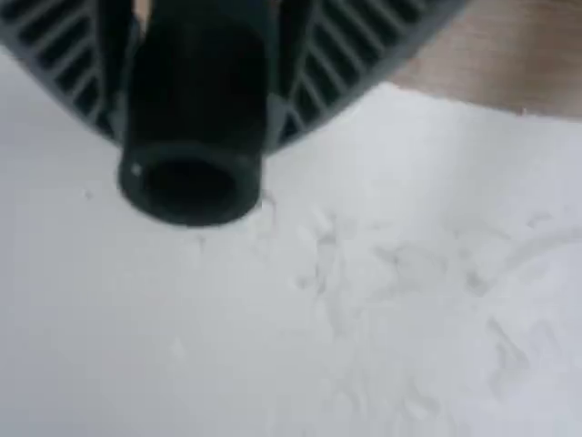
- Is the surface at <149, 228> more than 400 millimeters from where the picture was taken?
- No
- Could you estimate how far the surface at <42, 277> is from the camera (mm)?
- Approx. 230 millimeters
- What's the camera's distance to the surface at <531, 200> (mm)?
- Approx. 211 millimeters
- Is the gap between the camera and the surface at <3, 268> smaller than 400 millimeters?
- Yes
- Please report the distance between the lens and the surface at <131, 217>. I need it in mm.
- Approx. 218 millimeters
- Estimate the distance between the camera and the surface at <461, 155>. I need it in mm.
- Approx. 204 millimeters
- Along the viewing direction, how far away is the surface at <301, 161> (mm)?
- Approx. 206 millimeters
